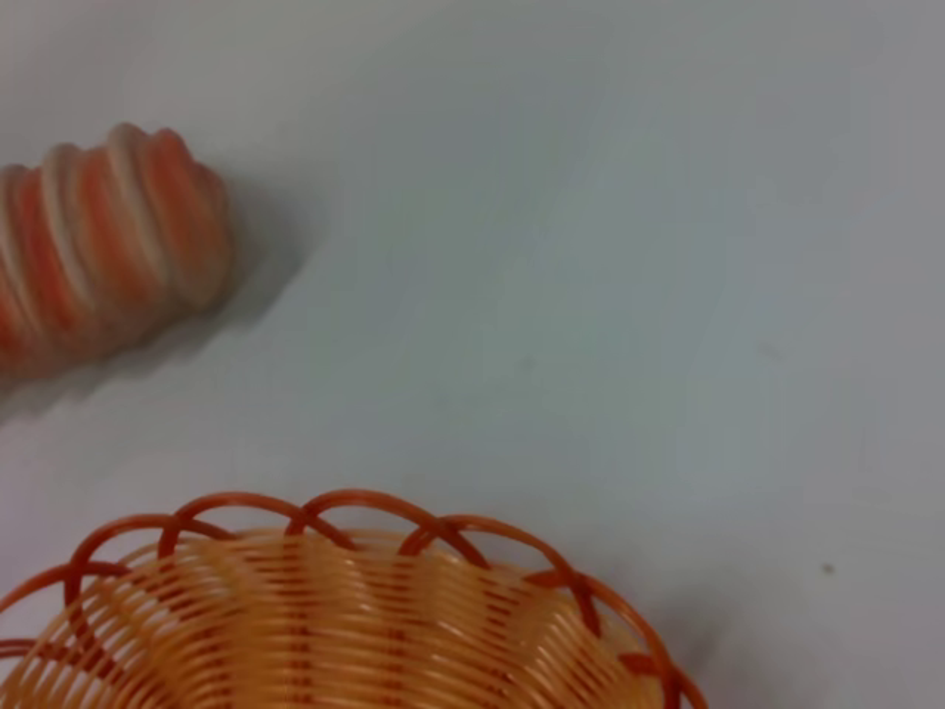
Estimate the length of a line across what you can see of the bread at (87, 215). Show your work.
Actual span ≈ 6.1 cm
Edge pixels: (64, 145), (132, 345)
Apparent span = sqrt((132 - 64)^2 + (345 - 145)^2) = 211 px
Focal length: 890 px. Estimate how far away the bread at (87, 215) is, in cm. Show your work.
Distance from the camera = focal length * actual span / apparent span = 890 * 6.1 / 211 = 25.7 cm
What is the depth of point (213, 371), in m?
0.268
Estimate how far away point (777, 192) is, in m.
0.257
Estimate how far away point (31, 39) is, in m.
0.341
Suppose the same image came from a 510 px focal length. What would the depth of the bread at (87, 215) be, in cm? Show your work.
Distance from the camera = focal length * actual span / apparent span = 510 * 6.1 / 211 = 14.7 cm
